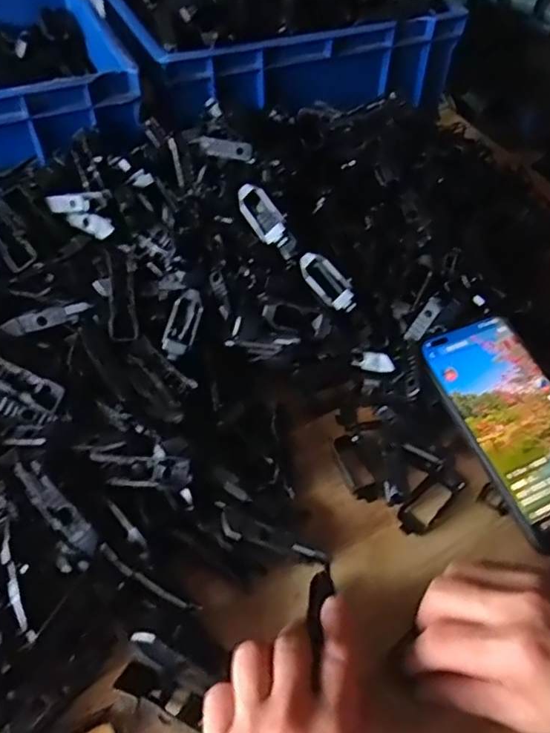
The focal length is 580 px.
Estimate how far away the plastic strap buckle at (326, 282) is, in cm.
41.1
